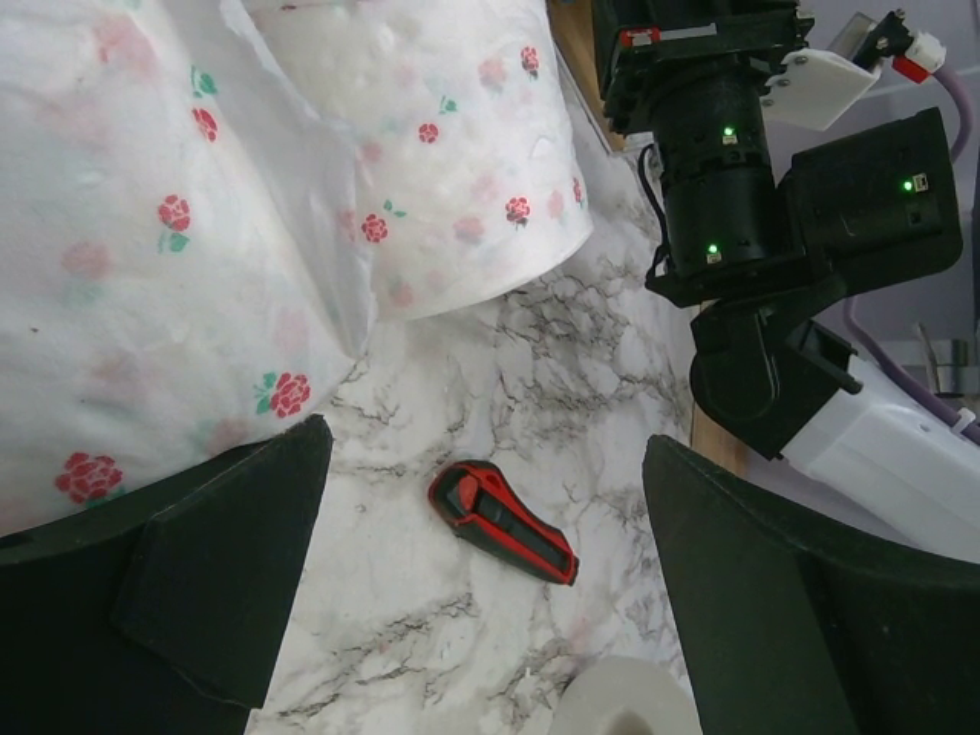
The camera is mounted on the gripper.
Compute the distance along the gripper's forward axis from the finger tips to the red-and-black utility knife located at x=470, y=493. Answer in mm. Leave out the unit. 70
